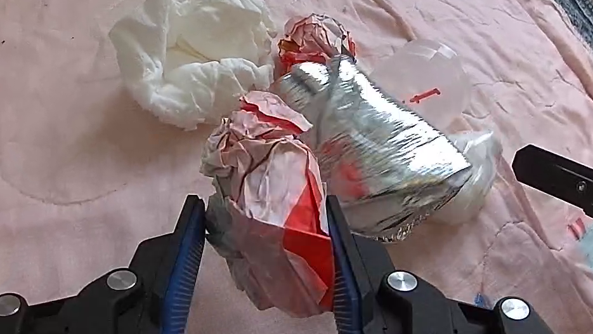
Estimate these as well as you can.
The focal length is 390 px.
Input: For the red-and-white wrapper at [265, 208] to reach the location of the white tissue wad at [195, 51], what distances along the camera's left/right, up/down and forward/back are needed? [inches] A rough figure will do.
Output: Left: 1 in; up: 2 in; forward: 4 in
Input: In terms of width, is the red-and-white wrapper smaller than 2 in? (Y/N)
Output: Y
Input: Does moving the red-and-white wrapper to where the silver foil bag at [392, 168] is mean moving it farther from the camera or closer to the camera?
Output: Farther
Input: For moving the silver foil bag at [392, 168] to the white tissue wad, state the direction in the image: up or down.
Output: Up
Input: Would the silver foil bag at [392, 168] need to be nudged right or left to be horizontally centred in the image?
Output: Left
